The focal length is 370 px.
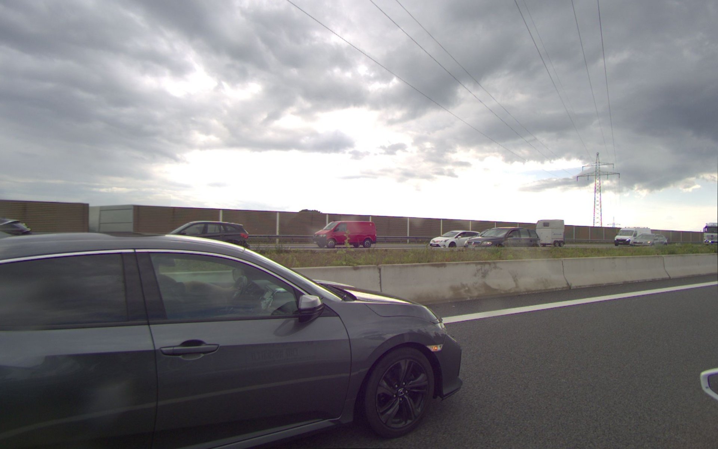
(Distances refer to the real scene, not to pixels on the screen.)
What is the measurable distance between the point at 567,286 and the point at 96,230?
30.5 meters

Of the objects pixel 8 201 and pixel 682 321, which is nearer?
pixel 682 321

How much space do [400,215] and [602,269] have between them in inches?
1187

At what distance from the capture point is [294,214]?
3497 cm

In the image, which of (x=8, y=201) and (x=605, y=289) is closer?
(x=605, y=289)

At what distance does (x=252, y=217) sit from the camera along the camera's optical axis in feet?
108

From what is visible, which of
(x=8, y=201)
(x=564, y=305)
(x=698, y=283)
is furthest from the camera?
(x=8, y=201)

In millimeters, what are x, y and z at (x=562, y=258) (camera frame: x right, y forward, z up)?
(5626, 10321, -851)

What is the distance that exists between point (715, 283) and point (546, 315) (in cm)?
853

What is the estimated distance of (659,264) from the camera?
1327cm

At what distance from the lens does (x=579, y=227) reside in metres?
61.8

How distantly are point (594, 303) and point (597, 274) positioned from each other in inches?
156

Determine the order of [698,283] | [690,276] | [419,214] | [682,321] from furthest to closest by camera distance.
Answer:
[419,214], [690,276], [698,283], [682,321]

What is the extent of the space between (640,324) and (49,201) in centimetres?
3321

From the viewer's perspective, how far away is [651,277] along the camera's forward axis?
12.1 metres

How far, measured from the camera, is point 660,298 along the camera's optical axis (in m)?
8.41

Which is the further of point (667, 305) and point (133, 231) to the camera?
point (133, 231)

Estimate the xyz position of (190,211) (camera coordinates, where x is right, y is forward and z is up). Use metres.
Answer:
(-14.12, 30.38, 1.24)

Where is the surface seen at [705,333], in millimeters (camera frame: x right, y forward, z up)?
(5137, 5506, -1525)

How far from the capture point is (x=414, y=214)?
42300 mm

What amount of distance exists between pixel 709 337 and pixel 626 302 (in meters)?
2.54

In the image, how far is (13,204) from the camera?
81.7 feet

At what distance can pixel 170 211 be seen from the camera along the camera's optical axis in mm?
29640
